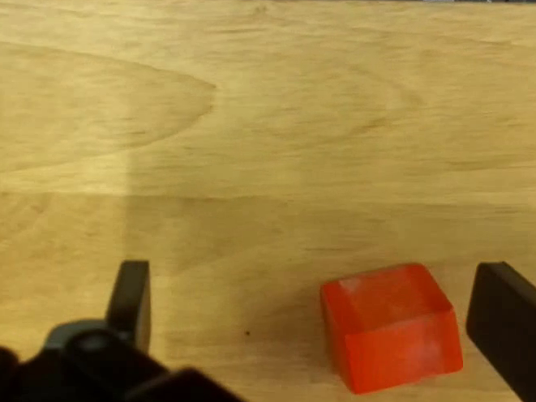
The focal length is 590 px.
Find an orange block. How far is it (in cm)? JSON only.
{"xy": [388, 315], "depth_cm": 20.5}
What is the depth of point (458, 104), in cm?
21.8
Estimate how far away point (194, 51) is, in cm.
21.8
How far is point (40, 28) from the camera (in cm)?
22.0
